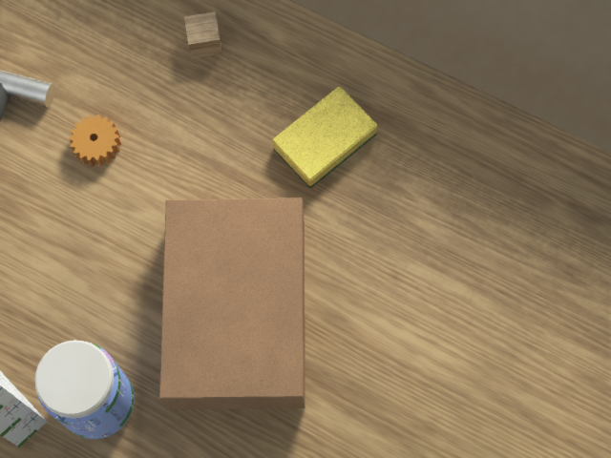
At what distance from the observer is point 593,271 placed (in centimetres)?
132.1

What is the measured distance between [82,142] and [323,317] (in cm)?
32.1

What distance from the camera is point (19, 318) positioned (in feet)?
4.350

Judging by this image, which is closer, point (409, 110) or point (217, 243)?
point (217, 243)

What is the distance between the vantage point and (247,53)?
4.641 feet

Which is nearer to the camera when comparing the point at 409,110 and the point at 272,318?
the point at 272,318

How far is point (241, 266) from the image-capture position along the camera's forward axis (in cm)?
127.3

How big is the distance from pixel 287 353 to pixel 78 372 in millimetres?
203

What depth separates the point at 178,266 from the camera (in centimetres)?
127.5

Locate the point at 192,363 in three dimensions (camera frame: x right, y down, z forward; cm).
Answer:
(-11.1, 13.1, 124.3)

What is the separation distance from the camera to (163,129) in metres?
1.389

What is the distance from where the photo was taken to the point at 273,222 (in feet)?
4.221

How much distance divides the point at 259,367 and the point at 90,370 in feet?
0.542

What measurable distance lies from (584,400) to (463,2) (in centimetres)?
49.4

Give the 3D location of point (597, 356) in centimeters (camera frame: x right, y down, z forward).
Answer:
(29.7, 13.0, 129.2)

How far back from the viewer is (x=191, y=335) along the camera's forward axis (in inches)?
49.29

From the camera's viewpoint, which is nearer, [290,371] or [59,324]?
[290,371]

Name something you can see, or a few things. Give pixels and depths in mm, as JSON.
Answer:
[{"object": "jar", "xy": [84, 389], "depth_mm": 1178}, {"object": "block", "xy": [203, 34], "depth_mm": 1386}]
